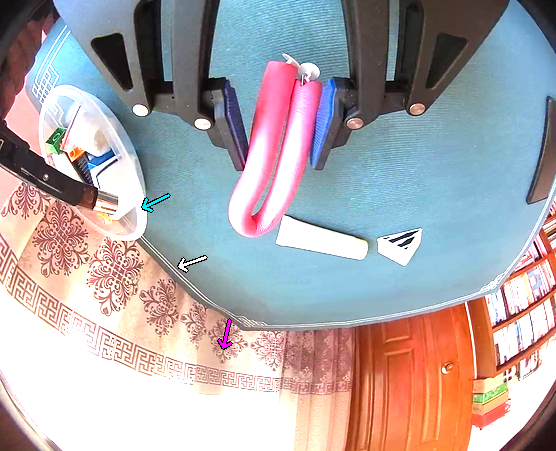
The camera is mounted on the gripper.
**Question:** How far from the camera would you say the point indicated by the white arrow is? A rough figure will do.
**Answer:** 34 centimeters

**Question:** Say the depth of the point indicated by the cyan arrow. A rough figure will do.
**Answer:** 18 centimeters

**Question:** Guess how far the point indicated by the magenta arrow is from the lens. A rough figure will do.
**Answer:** 51 centimeters

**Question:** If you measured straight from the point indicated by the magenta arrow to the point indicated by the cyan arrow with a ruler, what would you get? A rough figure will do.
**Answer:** 50 centimeters

